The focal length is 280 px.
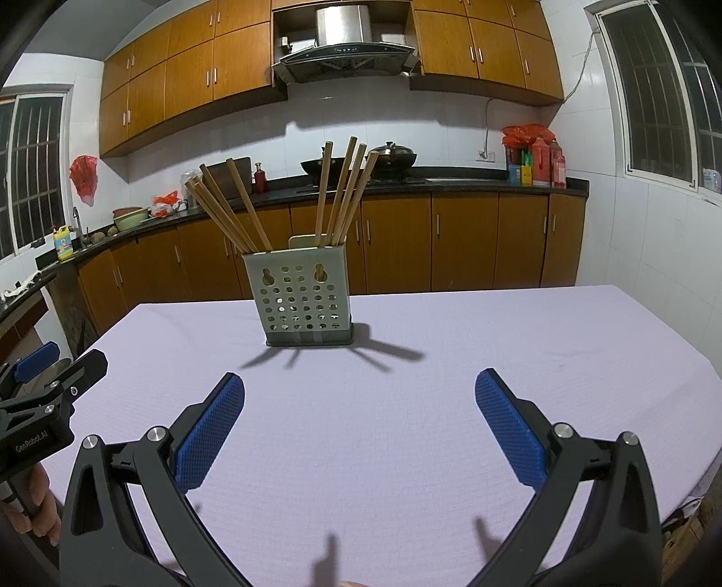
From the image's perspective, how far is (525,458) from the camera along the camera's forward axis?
0.063m

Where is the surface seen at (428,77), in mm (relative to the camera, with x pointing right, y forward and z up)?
(430, 1365, 1394)

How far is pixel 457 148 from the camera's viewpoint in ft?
5.933

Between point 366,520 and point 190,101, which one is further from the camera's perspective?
point 190,101

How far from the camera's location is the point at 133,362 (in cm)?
35.5

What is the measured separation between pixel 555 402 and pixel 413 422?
0.171 meters

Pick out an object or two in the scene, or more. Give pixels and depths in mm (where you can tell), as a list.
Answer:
- chopsticks (226, 209): 300 mm
- window (650, 104)

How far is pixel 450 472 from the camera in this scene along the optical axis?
0.198 m

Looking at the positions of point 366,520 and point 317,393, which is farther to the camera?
point 317,393

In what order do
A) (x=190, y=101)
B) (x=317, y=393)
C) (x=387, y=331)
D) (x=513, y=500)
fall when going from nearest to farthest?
(x=513, y=500), (x=317, y=393), (x=387, y=331), (x=190, y=101)

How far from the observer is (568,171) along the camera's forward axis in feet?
4.963

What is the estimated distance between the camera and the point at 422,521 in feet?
0.520

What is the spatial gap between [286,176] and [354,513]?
206.5 cm

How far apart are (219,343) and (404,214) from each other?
126.0 cm

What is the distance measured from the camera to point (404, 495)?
0.184 m

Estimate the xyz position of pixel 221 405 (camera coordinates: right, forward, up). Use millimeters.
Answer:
(-52, 88, -42)

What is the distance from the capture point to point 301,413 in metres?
0.278

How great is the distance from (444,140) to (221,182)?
1704 mm
